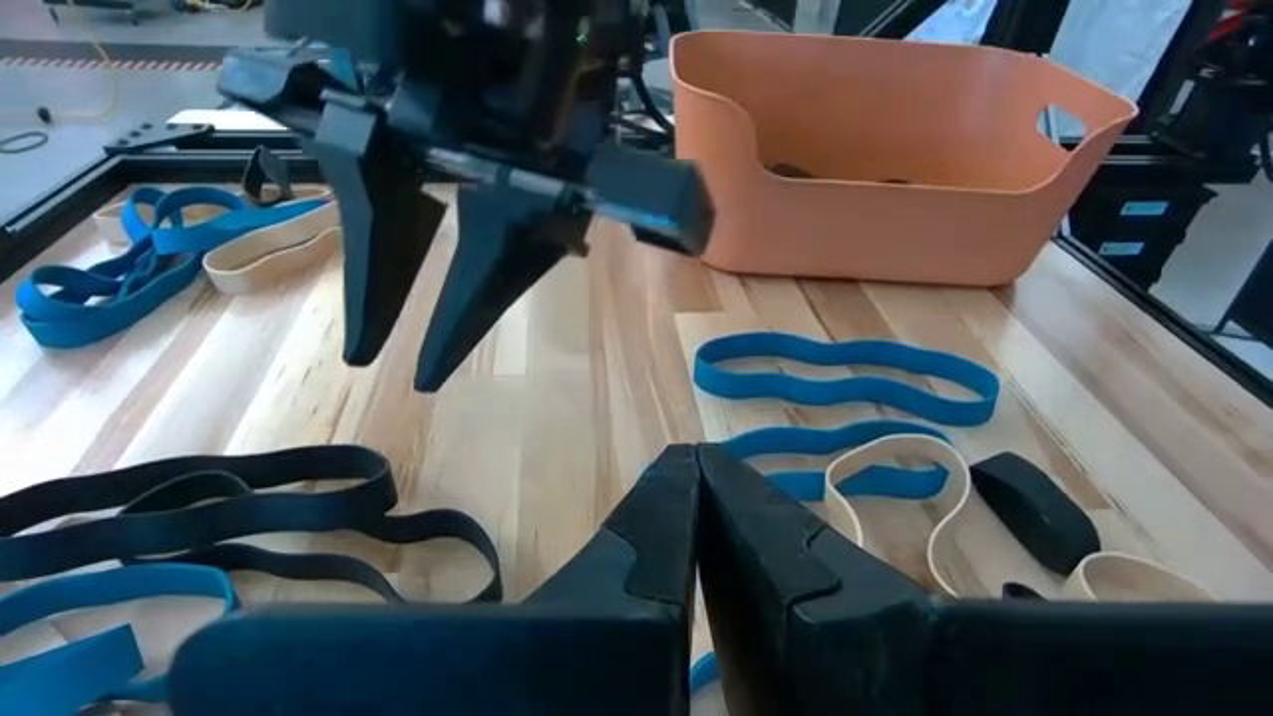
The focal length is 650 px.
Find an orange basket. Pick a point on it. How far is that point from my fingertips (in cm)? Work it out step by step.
Where the fingertips would meet: pixel (700, 476), depth ≈ 11.0 cm
Orange basket: pixel (929, 201), depth ≈ 39.0 cm
Forward = object depth - fingertip depth = 39.0 - 11.0 = 28.0 cm
Right of the fingertips ≈ 16.6 cm
Down from the fingertips ≈ -11.7 cm
Total distance = √(forward² + right² + down²) = √(28.0² + 16.6² + (-11.7)²) = 34.6 cm
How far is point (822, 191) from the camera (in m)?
0.384
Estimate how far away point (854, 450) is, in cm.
28.2
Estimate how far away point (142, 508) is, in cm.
24.7
